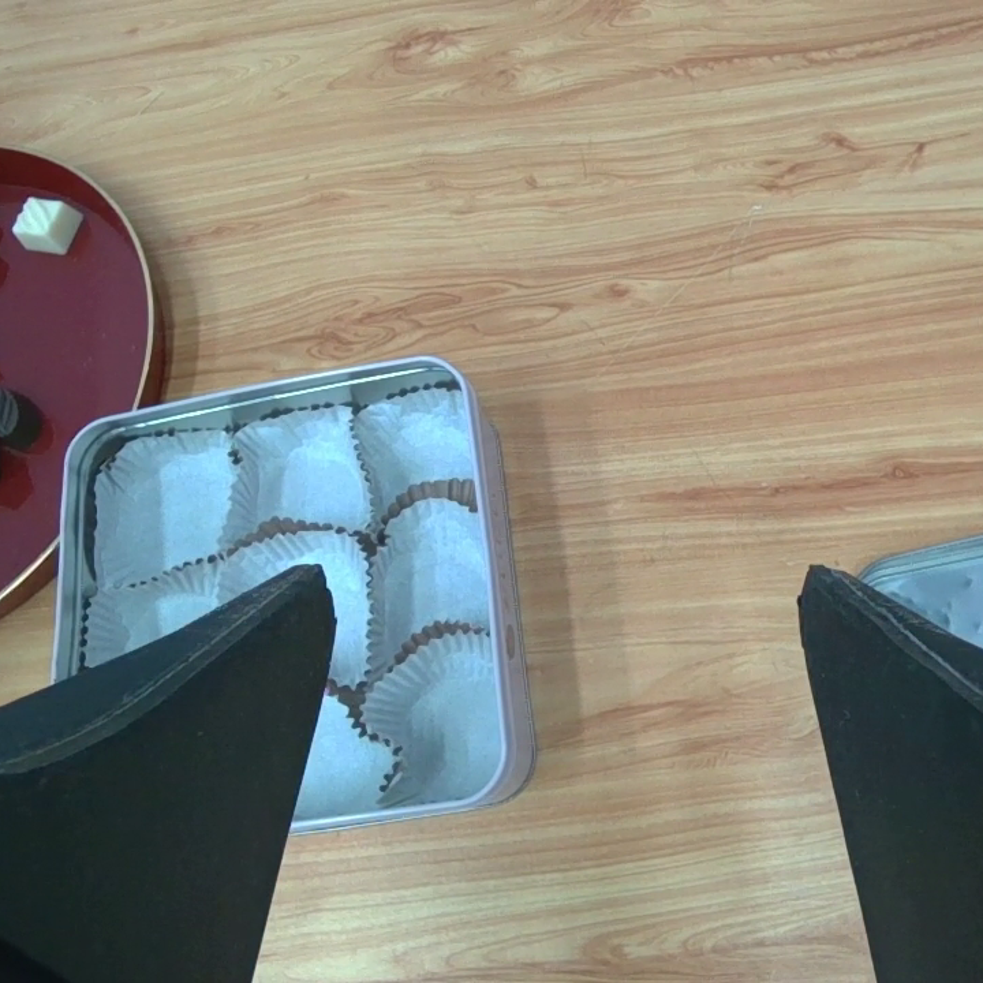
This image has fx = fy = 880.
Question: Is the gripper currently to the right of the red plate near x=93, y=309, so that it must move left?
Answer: yes

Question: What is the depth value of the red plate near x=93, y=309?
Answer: 47.3 cm

